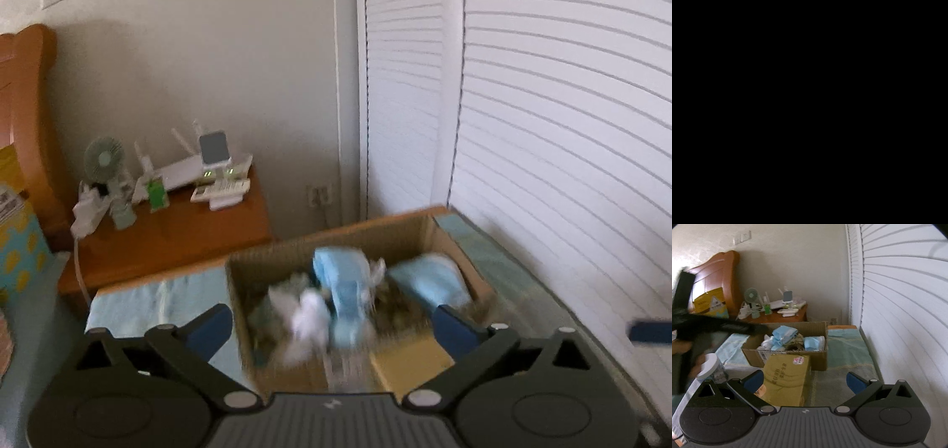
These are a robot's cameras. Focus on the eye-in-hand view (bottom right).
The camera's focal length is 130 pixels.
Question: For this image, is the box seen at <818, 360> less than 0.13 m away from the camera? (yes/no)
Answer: no

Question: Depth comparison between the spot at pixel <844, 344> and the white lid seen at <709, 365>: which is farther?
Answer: the spot at pixel <844, 344>

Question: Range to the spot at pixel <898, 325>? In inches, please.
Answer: 7.8 in

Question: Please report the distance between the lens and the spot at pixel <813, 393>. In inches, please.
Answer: 10.1 in

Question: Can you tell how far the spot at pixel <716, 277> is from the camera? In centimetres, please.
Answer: 77.7 cm

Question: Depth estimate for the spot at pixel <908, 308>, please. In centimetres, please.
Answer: 15.6 cm

